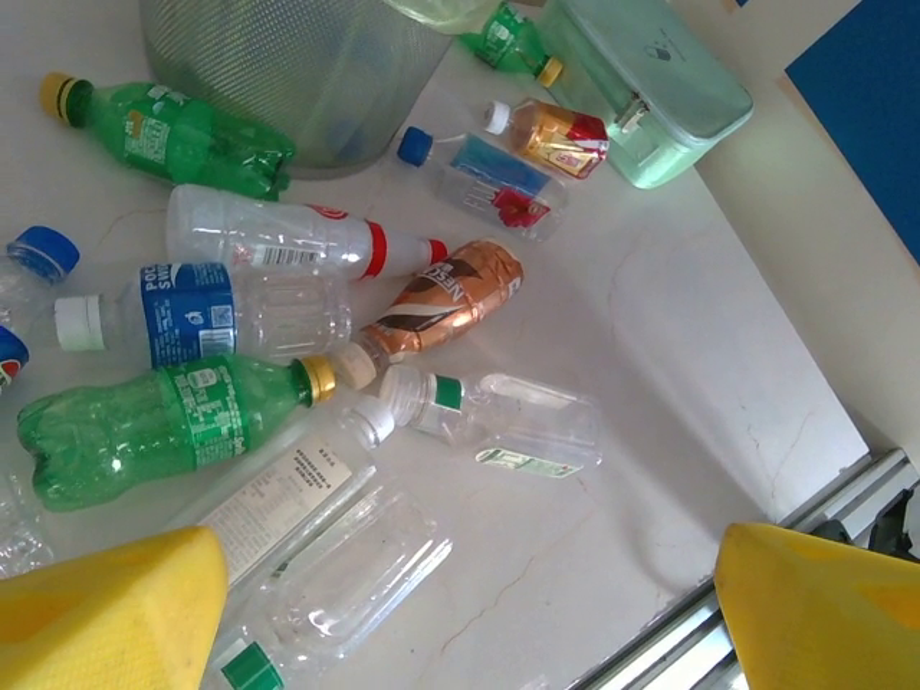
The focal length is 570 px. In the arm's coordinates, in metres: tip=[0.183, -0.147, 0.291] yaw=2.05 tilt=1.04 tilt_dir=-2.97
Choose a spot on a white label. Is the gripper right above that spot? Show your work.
White label: at (253, 521)
Spot straight below the gripper: (253, 626)
Error right in the picture ≈ -0.010 m
Error up in the picture ≈ 0.048 m
Picture right, in the arm's axes = (cos(yaw), sin(yaw)) = (cos(2.05), sin(2.05)) = (-0.461, 0.887)
Picture up, in the arm's axes = (-sin(yaw), cos(yaw)) = (-0.887, -0.461)
Move = error right · picture right + error up · picture up = -0.010 · (-0.461, 0.887) + 0.048 · (-0.887, -0.461) = (-0.038, -0.031) m
Goal = tip + move = (0.183, -0.147) + (-0.038, -0.031) = (0.145, -0.178) m
Distance to move = √((-0.038)² + (-0.031)²) = 0.049 m
Lined up (within 0.02 m)? 0.049 ≥ 0.02, so no
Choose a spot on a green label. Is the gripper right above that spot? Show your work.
Green label: at (206, 387)
Spot straight below the gripper: (253, 626)
Error right in the picture ≈ -0.046 m
Error up in the picture ≈ 0.113 m
Picture right, in the arm's axes = (cos(yaw), sin(yaw)) = (cos(2.05), sin(2.05)) = (-0.461, 0.887)
Picture up, in the arm's axes = (-sin(yaw), cos(yaw)) = (-0.887, -0.461)
Move = error right · picture right + error up · picture up = -0.046 · (-0.461, 0.887) + 0.113 · (-0.887, -0.461) = (-0.079, -0.093) m
Goal = tip + move = (0.183, -0.147) + (-0.079, -0.093) = (0.104, -0.240) m
Distance to move = √((-0.079)² + (-0.093)²) = 0.122 m
Lined up (within 0.02 m)? 0.122 ≥ 0.02, so no
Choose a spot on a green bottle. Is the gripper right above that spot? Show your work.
Green bottle: at (164, 132)
Spot straight below the gripper: (253, 626)
Error right in the picture ≈ -0.107 m
Error up in the picture ≈ 0.284 m
Picture right, in the arm's axes = (cos(yaw), sin(yaw)) = (cos(2.05), sin(2.05)) = (-0.461, 0.887)
Picture up, in the arm's axes = (-sin(yaw), cos(yaw)) = (-0.887, -0.461)
Move = error right · picture right + error up · picture up = -0.107 · (-0.461, 0.887) + 0.284 · (-0.887, -0.461) = (-0.203, -0.226) m
Goal = tip + move = (0.183, -0.147) + (-0.203, -0.226) = (-0.020, -0.373) m
Distance to move = √((-0.203)² + (-0.226)²) = 0.304 m
Lined up (within 0.02 m)? 0.304 ≥ 0.02, so no
